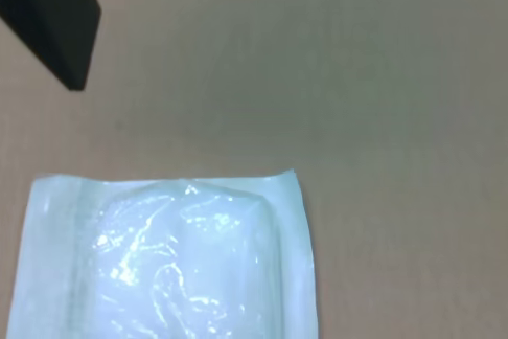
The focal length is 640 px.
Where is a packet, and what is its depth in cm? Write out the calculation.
Position in the image: (164, 256)
Opposite edges: (19, 255), (312, 255)
Apparent size = 312 - 19 = 293 px
Real size ≈ 8.9 cm
Depth = focal length * real size / apparent size = 640 * 8.9 / 293 = 19.4 cm
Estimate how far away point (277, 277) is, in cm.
19.7
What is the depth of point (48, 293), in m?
0.188
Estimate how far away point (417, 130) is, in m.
0.241
